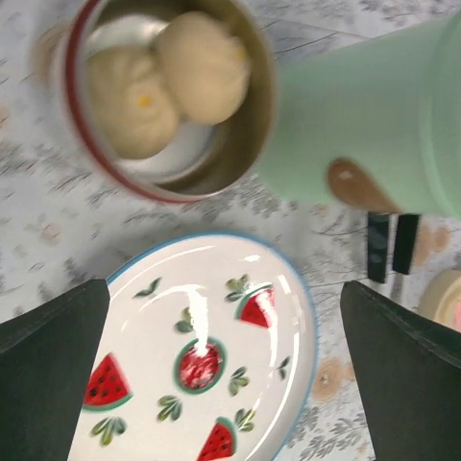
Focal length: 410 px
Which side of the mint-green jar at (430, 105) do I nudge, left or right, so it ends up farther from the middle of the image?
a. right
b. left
b.
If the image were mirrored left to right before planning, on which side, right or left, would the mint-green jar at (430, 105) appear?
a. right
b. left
b.
